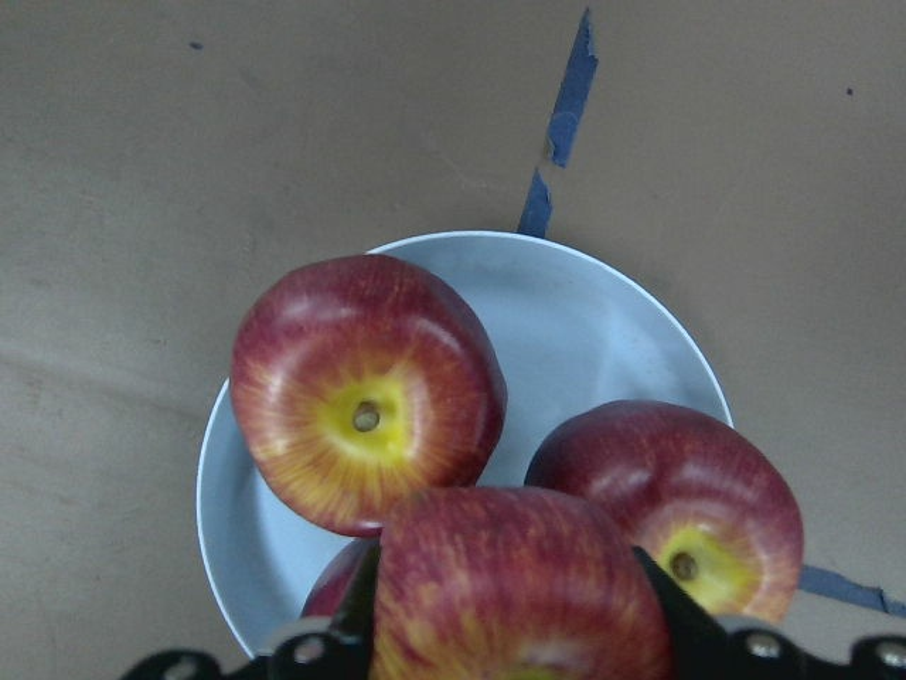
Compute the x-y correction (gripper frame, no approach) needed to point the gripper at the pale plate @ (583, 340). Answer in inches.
Go 1.2 inches to the right and 2.0 inches up.
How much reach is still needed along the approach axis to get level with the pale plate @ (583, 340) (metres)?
Approx. 0.074 metres.
